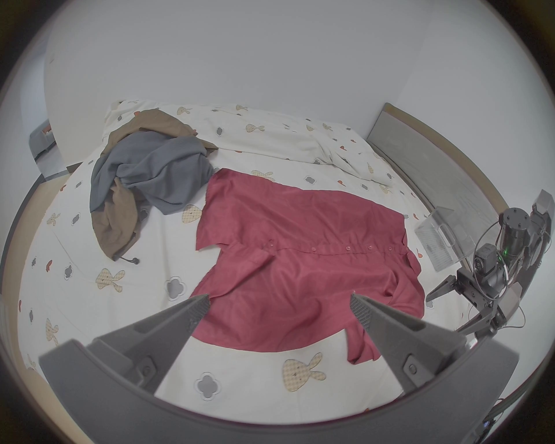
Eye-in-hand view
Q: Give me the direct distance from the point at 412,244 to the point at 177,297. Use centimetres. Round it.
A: 73 centimeters.
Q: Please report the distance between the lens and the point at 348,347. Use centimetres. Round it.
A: 21 centimeters.
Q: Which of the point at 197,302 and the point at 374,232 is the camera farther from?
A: The point at 374,232.
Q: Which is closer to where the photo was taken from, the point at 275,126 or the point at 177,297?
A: The point at 177,297.
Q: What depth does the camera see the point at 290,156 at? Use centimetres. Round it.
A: 60 centimeters.
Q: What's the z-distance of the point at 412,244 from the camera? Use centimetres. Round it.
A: 44 centimeters.
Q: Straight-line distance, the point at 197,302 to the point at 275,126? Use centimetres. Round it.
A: 71 centimeters.
